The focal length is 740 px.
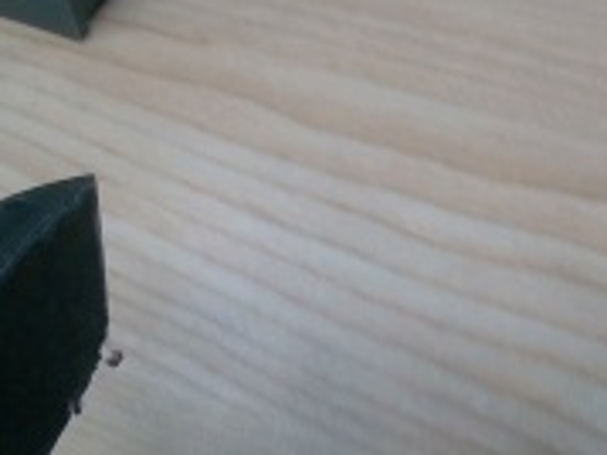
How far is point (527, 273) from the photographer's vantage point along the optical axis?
142 mm

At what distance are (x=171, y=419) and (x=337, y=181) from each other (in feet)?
0.199

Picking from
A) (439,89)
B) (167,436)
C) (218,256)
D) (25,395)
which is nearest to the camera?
(25,395)

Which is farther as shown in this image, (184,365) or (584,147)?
(584,147)

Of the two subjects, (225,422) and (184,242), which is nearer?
(225,422)

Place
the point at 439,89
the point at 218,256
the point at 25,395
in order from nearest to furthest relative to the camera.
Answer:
the point at 25,395 → the point at 218,256 → the point at 439,89

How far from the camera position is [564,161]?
160 millimetres

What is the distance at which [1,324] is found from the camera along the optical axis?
0.229 feet

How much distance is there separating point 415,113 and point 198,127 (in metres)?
0.051

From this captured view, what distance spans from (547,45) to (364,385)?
104mm

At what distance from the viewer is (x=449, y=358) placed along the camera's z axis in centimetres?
13.3

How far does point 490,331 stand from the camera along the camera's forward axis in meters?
0.136

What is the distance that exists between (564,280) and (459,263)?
0.80 inches

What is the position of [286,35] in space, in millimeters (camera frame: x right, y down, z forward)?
(-4, -51, 193)

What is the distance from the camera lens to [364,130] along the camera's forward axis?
169 mm

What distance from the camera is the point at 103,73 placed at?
18.9 cm

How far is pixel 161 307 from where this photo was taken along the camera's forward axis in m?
0.144

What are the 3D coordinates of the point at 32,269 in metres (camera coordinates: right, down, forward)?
(-0.027, 0.004, 0.075)

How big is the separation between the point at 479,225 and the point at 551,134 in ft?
0.106

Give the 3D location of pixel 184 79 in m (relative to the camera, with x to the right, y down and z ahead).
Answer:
(-0.030, -0.037, 0.185)

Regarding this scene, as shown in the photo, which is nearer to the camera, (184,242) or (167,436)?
(167,436)

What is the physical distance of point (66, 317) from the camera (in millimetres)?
81

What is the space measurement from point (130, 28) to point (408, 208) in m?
0.097
